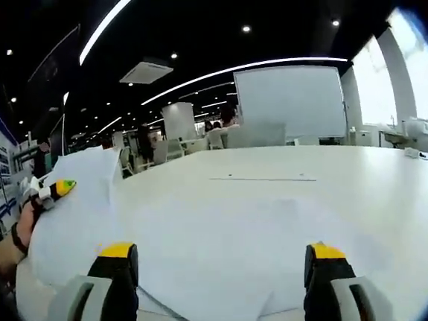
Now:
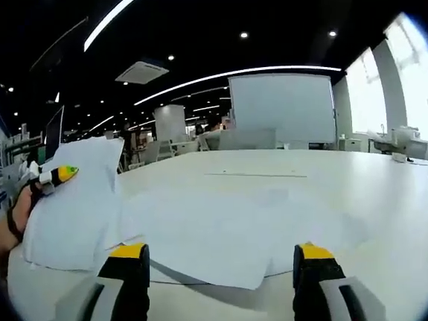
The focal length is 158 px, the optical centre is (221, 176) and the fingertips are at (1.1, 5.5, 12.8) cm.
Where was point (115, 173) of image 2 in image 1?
[110, 185]
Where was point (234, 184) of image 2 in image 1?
[237, 191]
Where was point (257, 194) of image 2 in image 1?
[261, 204]
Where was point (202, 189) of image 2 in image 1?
[202, 198]
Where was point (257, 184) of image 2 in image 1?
[263, 190]
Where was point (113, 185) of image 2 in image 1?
[108, 198]
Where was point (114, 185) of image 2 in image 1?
[109, 198]
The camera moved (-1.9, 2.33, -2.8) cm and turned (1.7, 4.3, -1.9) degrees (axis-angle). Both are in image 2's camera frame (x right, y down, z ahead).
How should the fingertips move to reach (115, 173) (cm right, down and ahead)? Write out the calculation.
Same point in image 1: (110, 185)
Lens distortion: too large to triangulate
Depth by eye ≈ 25.0 cm
Right of the camera ≈ -20.0 cm
Down from the camera ≈ -0.5 cm
Offset = (right, down, depth) − fingertips = (-20.0, -0.5, 25.0) − (1.1, 5.5, 12.8) = (-21.1, -6.0, 12.2) cm
Between the fingers? no
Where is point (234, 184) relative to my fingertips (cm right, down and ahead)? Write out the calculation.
Same point in image 1: (237, 191)
Lens distortion: small
Corrected for the turn = (237, 191) rotated by (-1.7, -4.3, 1.9) degrees = (225, 196)
Disparity in y = 196 − 184 = 12 px
Pixels from centre = 196 − 176 = 20 px
Depth = (focal length × move down − pixels from centre × move ahead) ÷ disparity = (158 × 2.33 − 20 × (-2.8)) ÷ 12 = (368.14 − (-56)) ÷ 12 = 424.14 ÷ 12 = 35.3 cm
Right of the camera = (x − centre x) × depth ÷ focal length = (234 − 221) × 35.3 ÷ 158 = 2.9 cm
Down from the camera = (y − centre y) × depth ÷ focal length = (184 − 176) × 35.3 ÷ 158 = 1.8 cm
Offset = (right, down, depth) − fingertips = (2.9, 1.8, 35.3) − (1.1, 5.5, 12.8) = (1.8, -3.7, 22.5) cm
Between the fingers? no
